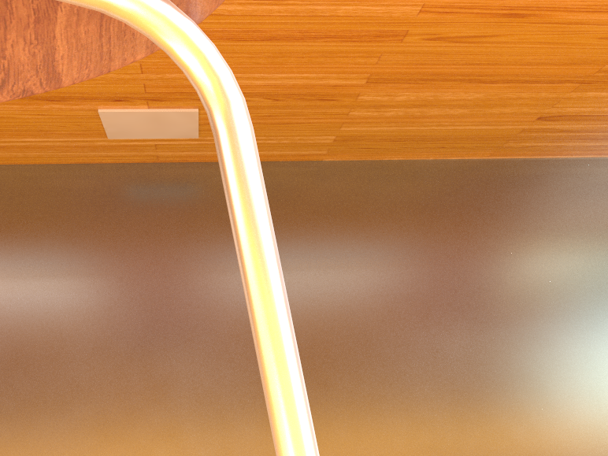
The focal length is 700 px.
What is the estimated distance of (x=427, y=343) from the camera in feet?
3.29

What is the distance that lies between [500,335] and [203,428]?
443 mm

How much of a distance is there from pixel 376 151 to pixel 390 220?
10 cm

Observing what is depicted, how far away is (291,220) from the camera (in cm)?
101

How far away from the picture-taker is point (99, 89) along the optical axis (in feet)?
2.45

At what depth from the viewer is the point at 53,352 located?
93 centimetres

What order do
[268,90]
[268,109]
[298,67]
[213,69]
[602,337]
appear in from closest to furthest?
1. [213,69]
2. [298,67]
3. [268,90]
4. [268,109]
5. [602,337]

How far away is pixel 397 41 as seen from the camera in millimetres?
681

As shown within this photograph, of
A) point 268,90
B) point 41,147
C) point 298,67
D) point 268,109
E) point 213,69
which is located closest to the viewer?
point 213,69

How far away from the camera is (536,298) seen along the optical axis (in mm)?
1043

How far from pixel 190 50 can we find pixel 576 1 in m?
0.53

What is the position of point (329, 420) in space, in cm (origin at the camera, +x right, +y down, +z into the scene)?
(3, 26, 96)

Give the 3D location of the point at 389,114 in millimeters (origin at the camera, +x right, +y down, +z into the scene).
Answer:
(106, -141, 872)

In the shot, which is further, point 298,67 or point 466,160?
point 466,160

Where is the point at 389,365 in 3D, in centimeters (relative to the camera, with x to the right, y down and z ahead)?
(12, 19, 99)

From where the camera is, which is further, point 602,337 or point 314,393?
point 602,337

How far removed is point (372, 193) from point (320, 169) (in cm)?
8

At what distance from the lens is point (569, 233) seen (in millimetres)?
1074

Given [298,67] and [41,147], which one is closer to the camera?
[298,67]

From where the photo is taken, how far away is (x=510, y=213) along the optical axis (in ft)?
3.50

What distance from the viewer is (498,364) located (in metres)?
1.01

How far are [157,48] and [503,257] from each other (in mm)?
903

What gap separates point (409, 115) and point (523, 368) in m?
0.41
